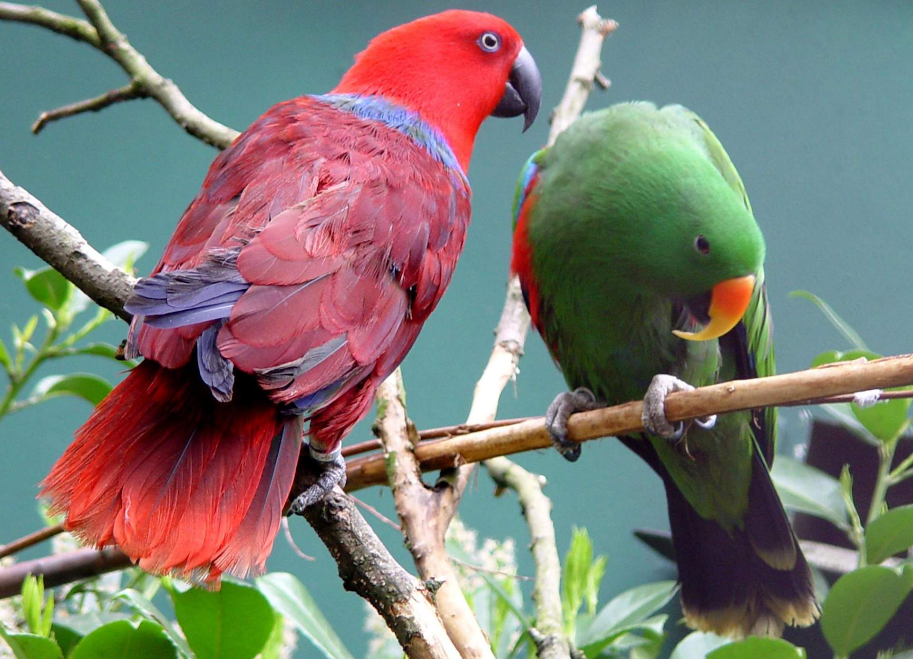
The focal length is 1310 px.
For this image, determine the depth of the green parrot located at (x=662, y=333).

around 65.6 centimetres

Point (x=664, y=363): more than 30 centimetres from the lens or not? (yes/no)

yes

Depth to point (x=720, y=563), please.

around 72.1 centimetres

How far does the green parrot located at (x=662, y=333) sit from point (x=466, y=106)?

around 15.0 centimetres

